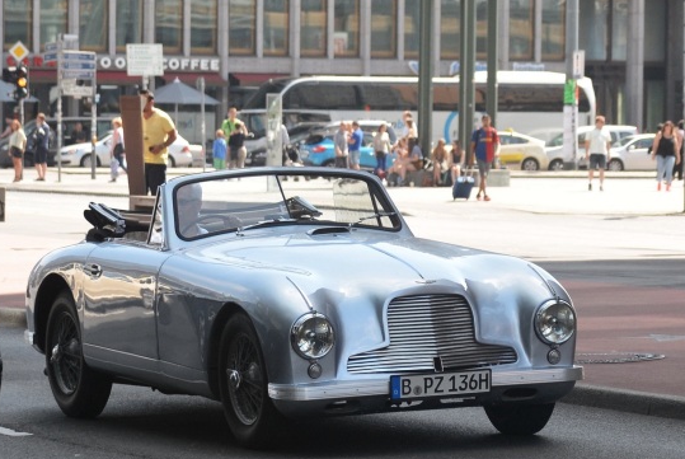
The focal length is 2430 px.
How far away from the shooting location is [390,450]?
1202 centimetres

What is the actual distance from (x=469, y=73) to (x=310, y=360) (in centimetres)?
4894

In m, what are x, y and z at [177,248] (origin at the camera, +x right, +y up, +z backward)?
(-0.86, -0.10, -12.72)

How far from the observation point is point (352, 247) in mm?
12349

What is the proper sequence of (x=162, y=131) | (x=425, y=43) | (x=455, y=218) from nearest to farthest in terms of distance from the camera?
(x=162, y=131) → (x=455, y=218) → (x=425, y=43)

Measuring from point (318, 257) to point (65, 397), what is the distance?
7.04 feet

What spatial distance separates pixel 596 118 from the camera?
6103 cm

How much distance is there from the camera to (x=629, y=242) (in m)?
34.2

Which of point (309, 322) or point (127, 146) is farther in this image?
point (127, 146)

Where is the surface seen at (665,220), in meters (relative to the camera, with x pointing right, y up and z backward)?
(5.58, 0.15, -42.08)

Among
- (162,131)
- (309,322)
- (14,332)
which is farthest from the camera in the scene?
(162,131)

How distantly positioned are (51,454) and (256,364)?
1.09 m

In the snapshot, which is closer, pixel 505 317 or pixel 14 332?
pixel 505 317

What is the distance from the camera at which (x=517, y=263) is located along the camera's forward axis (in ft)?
40.4

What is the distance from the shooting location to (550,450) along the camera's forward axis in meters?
12.1

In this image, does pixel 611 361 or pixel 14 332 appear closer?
pixel 611 361

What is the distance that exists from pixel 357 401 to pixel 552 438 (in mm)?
1550

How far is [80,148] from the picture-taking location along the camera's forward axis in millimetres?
78483

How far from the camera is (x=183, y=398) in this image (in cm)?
1464

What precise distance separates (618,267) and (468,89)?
108 feet

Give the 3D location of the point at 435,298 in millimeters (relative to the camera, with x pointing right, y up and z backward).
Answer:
(450, -333, -11791)

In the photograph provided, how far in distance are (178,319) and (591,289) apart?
11369 mm

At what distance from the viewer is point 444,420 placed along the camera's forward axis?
531 inches
